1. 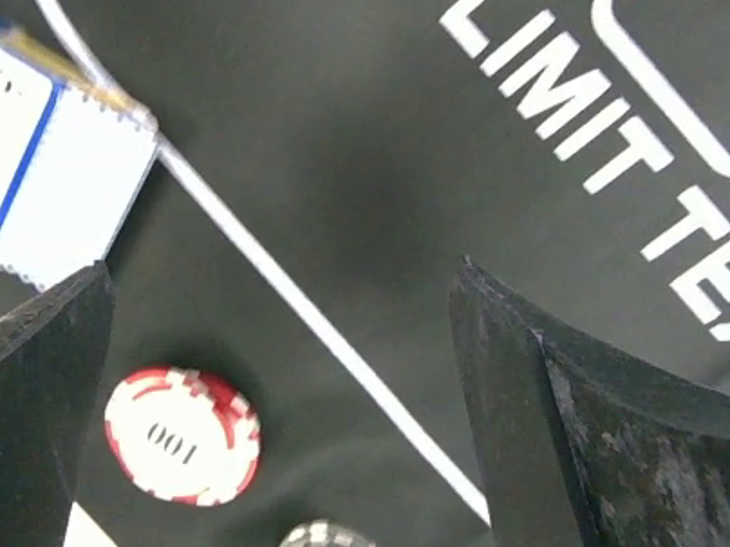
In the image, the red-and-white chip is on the left.
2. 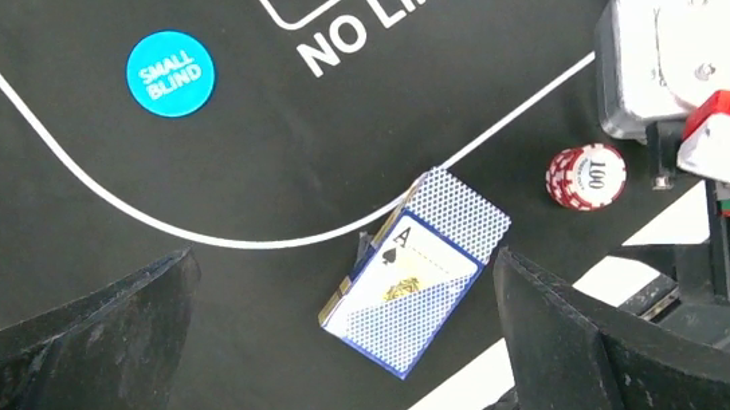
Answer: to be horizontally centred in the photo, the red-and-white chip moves left.
